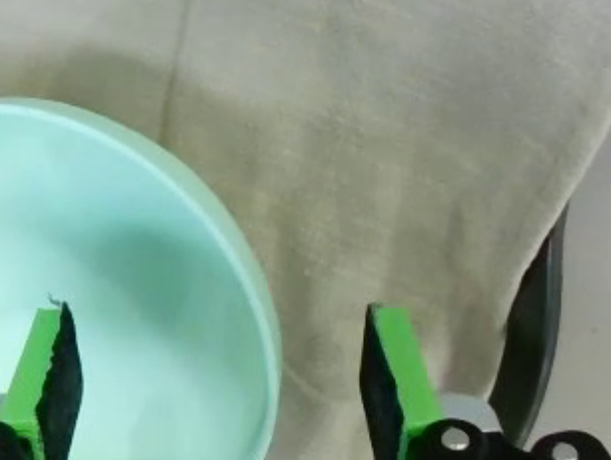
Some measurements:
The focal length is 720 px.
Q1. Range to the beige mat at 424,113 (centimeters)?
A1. 17.4

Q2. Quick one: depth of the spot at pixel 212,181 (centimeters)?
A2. 18.7

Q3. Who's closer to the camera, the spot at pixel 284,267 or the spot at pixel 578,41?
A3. spot at pixel 578,41

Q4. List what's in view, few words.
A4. bowl, cloth, gripper fingers, dark curved edge

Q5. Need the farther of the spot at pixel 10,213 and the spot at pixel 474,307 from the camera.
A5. spot at pixel 474,307

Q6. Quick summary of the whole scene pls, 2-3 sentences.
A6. A mint-green bowl sits on a wrinkled beige-grey cloth, partly cut off by the left edge. Two green and black gripper fingers reach in from the bottom, with the left one over the bowl. A dark curved edge shows past the cloth on the right.

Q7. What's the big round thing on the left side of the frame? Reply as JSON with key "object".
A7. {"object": "bowl"}

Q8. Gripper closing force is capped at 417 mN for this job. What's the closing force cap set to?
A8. The closing force cap is 417 mN.

